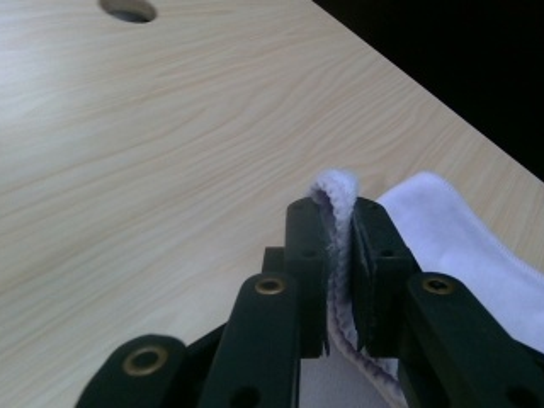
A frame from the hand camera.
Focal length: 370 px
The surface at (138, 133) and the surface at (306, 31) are 27 centimetres apart.
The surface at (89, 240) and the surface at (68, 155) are 6 centimetres apart.
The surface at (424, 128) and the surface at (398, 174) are 10 centimetres apart.
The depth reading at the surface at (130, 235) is 22 centimetres.
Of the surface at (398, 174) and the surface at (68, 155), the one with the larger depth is the surface at (398, 174).
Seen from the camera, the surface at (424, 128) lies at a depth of 39 centimetres.
